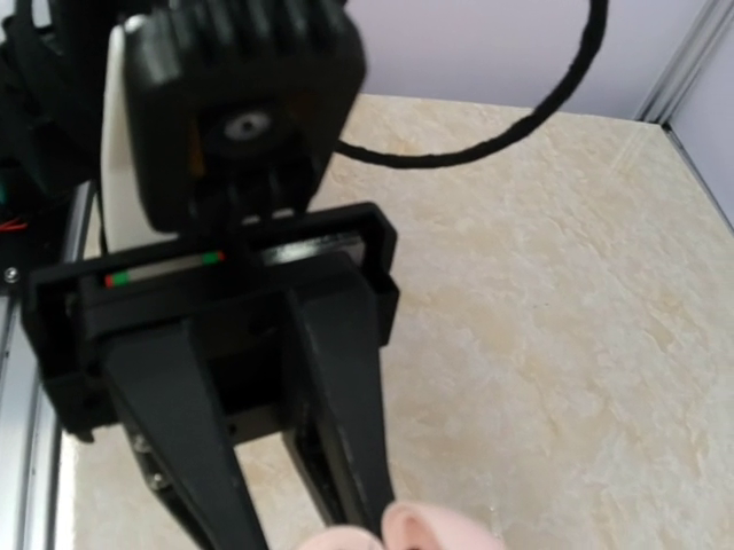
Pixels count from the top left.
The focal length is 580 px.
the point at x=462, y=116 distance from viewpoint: 0.67 m
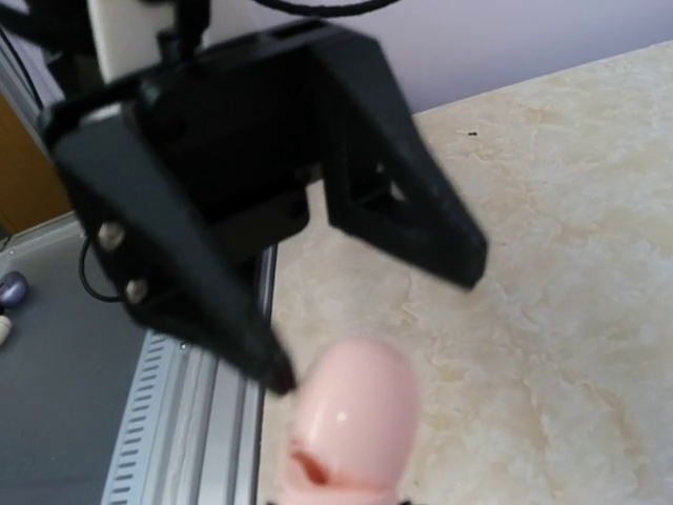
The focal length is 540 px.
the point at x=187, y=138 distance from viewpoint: 0.15 m
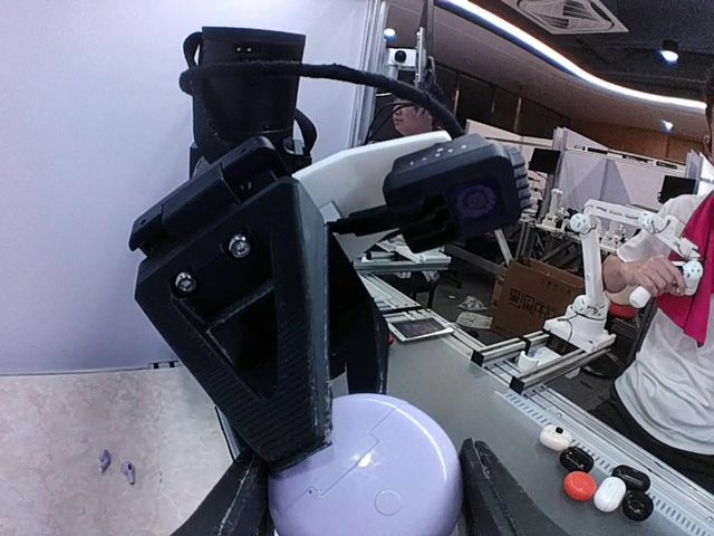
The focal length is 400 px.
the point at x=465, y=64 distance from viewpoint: 3.91 m
